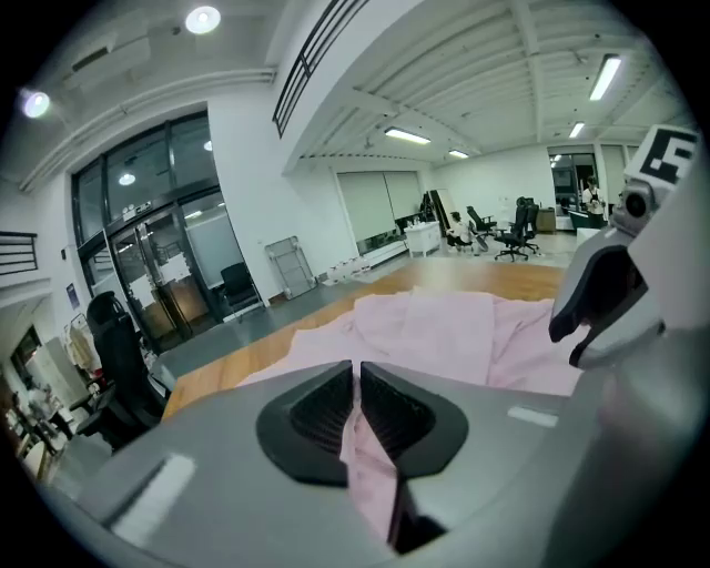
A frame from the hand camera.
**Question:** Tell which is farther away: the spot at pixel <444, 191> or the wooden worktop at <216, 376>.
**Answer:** Farther: the spot at pixel <444, 191>

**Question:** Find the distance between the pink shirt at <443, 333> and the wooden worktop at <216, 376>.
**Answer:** It comes to 0.50 metres.

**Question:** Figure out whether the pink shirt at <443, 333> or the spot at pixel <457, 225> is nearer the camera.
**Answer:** The pink shirt at <443, 333>, I think.

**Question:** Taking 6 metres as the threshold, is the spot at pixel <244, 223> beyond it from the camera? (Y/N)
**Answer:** N.

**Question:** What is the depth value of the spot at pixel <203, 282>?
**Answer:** Its depth is about 2.56 metres.

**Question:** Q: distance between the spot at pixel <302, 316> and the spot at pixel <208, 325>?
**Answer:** Close to 2.20 metres.

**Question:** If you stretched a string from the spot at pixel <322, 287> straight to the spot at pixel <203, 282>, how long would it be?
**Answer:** ~2.34 metres

